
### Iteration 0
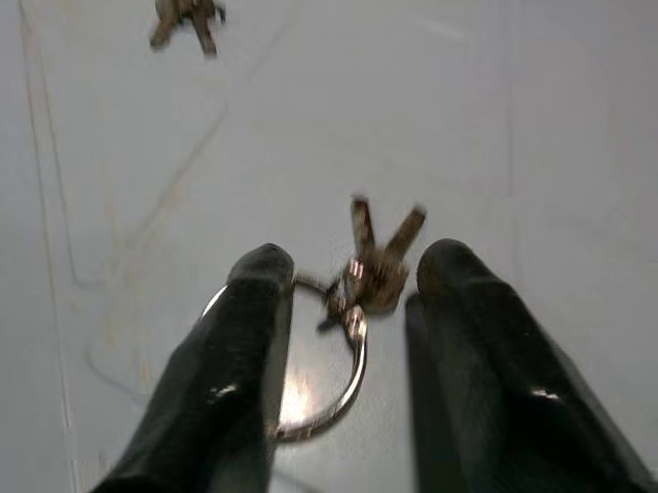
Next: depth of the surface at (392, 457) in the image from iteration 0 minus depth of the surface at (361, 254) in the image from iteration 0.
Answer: around -29 mm
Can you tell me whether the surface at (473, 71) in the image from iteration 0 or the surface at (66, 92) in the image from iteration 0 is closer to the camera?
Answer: the surface at (66, 92) in the image from iteration 0

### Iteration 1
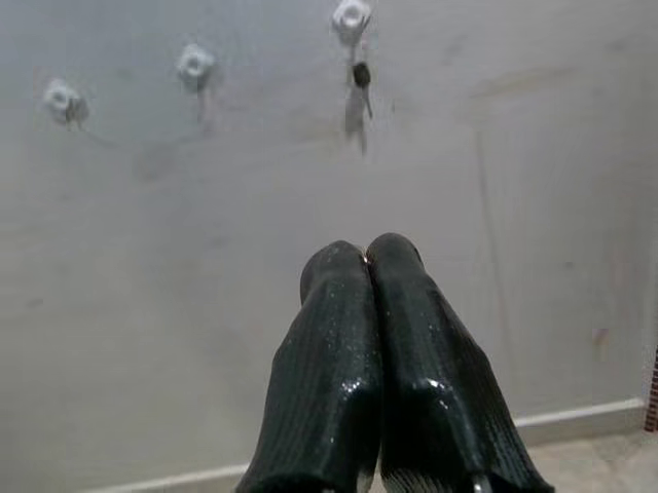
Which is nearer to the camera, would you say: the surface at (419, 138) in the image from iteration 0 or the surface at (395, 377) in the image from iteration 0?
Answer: the surface at (395, 377) in the image from iteration 0
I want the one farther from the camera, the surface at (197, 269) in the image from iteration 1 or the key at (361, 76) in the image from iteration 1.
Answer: the surface at (197, 269) in the image from iteration 1
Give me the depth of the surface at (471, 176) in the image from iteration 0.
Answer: around 146 mm
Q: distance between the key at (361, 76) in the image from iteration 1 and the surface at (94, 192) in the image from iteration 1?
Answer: around 503 mm
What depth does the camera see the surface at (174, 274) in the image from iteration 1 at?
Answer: around 776 mm
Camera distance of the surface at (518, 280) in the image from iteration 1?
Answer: around 796 mm
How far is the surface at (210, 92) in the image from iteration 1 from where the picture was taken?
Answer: around 642 mm
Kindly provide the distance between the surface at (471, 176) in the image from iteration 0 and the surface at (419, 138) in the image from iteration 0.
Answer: around 24 mm
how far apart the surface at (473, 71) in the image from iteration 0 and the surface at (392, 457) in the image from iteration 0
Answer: around 169 mm
